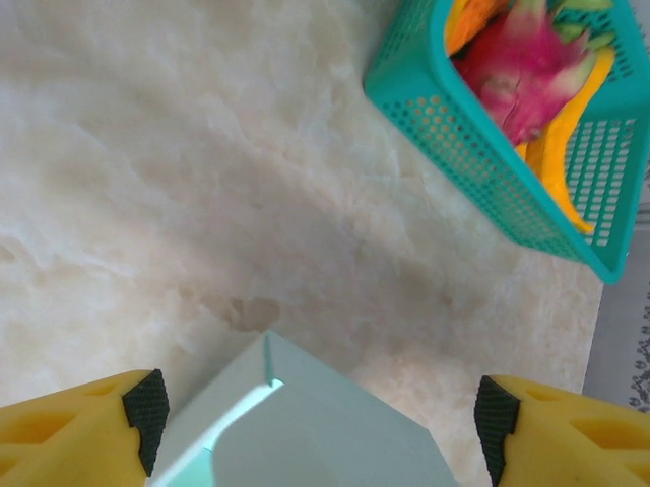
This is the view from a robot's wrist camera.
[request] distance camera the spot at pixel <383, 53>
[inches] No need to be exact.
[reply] 12 in.
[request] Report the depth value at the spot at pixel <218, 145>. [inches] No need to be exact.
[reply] It's 10 in away.
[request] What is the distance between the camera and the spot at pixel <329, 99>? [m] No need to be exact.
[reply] Somewhere near 0.31 m.
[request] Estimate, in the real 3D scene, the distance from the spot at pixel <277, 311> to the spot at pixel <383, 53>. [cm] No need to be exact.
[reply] 22 cm
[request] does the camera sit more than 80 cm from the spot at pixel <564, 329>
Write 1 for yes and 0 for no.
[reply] 0
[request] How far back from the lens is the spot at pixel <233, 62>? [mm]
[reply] I'd say 266 mm.
